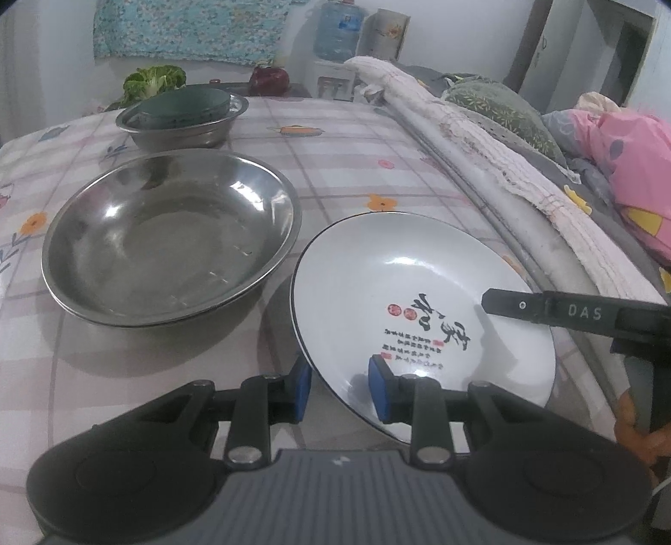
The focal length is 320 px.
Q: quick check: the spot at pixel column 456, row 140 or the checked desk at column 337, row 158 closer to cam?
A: the checked desk at column 337, row 158
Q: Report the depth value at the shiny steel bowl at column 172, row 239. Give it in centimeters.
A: 22.5 centimeters
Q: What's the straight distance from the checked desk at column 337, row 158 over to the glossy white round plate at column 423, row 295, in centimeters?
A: 22.7 centimeters
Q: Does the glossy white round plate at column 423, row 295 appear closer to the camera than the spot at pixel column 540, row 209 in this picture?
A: yes
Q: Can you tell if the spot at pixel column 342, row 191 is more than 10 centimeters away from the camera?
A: yes
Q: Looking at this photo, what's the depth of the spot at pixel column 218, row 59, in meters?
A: 1.608 meters
